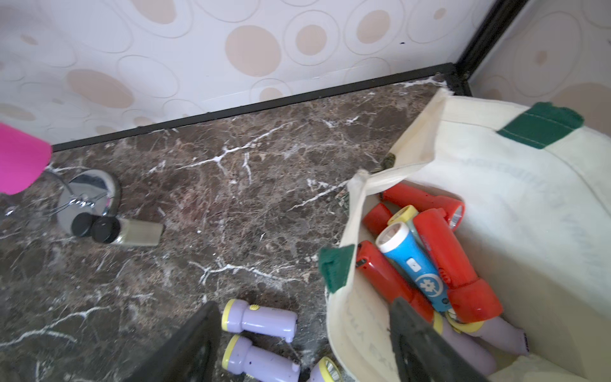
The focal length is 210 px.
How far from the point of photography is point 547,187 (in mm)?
204

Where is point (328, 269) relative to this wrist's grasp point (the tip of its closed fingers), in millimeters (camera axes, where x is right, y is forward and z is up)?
(21, 89, -13)

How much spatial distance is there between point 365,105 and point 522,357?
439mm

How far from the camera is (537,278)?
0.248 metres

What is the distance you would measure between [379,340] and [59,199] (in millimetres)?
744

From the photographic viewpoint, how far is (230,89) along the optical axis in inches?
19.05

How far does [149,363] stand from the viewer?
0.204 feet

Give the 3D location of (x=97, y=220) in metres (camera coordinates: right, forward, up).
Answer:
(-0.346, 0.357, -0.048)

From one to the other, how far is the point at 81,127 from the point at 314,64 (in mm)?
603

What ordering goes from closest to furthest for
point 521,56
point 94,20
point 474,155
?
point 474,155 < point 94,20 < point 521,56

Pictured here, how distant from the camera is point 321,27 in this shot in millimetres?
375

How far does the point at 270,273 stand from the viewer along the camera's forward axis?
396 millimetres

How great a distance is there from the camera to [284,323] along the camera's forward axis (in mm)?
342

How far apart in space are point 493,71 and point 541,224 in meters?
0.333

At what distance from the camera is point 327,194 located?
1.365 feet

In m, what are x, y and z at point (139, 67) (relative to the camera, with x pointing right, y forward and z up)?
(-0.317, 0.411, 0.219)

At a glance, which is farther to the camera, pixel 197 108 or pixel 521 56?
pixel 197 108

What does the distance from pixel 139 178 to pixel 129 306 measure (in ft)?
0.827

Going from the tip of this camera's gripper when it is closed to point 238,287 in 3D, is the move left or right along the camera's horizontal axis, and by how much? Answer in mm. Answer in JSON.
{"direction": "left", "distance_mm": 123}

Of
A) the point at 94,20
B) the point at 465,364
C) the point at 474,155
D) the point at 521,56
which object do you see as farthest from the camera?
the point at 521,56

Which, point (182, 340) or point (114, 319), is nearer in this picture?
point (182, 340)

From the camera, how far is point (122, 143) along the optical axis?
1.727 ft

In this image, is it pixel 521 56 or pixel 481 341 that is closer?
pixel 481 341

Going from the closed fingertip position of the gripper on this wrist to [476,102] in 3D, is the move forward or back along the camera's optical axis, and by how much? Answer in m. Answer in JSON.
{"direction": "forward", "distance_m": 0.090}

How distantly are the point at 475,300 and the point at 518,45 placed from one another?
396 mm

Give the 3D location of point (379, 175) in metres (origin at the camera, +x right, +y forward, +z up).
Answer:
(0.065, 0.184, 0.011)

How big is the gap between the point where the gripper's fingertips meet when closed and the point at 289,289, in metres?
0.313
